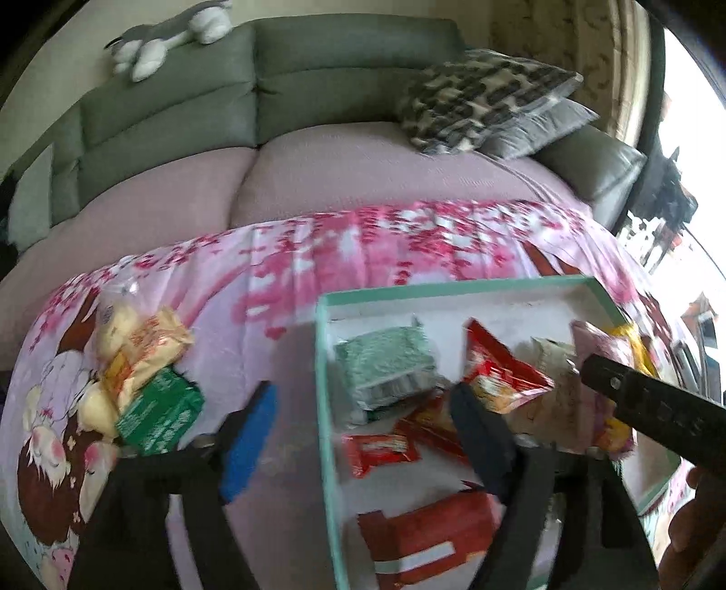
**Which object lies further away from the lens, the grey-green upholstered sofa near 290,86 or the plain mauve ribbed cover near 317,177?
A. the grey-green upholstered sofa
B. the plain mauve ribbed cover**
A.

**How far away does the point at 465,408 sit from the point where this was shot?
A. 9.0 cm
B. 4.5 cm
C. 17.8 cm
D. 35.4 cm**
A.

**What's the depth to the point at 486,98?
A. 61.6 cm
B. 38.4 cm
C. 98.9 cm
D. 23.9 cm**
B.

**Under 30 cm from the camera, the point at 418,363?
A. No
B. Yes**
B.

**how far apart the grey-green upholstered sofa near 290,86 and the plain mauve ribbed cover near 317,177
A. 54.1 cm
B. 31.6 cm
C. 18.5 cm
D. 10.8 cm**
A.

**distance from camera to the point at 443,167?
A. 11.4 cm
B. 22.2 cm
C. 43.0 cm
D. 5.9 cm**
C.

